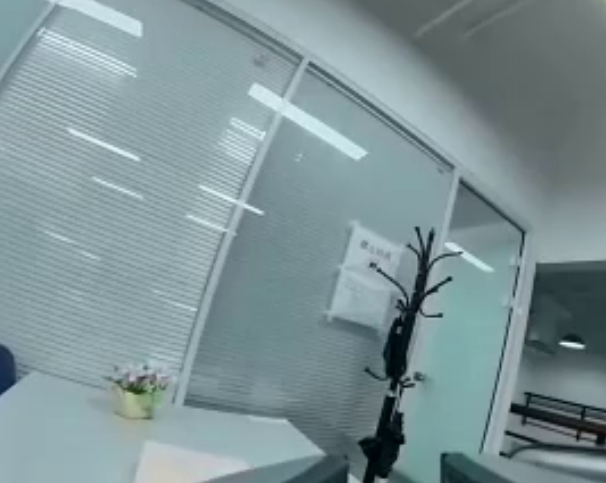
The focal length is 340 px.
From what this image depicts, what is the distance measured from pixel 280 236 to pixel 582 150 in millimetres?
2558

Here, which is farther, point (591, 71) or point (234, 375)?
point (591, 71)

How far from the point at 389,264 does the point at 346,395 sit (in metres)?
0.678

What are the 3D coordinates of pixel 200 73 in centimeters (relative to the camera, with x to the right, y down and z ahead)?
(-44.9, -70.5, 142.3)

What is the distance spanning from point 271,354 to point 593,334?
21.022 feet

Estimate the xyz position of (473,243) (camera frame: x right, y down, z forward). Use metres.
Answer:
(1.086, -0.002, 2.014)

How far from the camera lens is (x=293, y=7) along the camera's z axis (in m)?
1.644

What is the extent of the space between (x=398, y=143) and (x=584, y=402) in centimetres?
612.8

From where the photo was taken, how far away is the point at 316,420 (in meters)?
1.419

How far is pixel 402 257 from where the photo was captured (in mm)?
1702

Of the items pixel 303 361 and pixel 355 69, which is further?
pixel 355 69

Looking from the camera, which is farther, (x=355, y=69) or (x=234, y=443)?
(x=355, y=69)

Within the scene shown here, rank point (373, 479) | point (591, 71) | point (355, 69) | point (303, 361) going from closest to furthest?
point (373, 479) < point (303, 361) < point (355, 69) < point (591, 71)

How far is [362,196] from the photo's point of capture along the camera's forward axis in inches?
65.41

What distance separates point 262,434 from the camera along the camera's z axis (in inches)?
43.12

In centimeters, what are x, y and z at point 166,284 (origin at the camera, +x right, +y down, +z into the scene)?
(-51.0, 15.2, 128.0)

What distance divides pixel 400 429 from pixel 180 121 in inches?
58.82

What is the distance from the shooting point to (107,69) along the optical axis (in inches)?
50.08

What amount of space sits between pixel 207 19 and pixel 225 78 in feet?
1.026

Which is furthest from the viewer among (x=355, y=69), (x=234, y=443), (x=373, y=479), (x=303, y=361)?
(x=355, y=69)

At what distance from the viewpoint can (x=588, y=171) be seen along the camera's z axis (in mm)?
2062

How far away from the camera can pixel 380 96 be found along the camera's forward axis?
179.0 centimetres

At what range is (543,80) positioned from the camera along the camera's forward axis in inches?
89.73
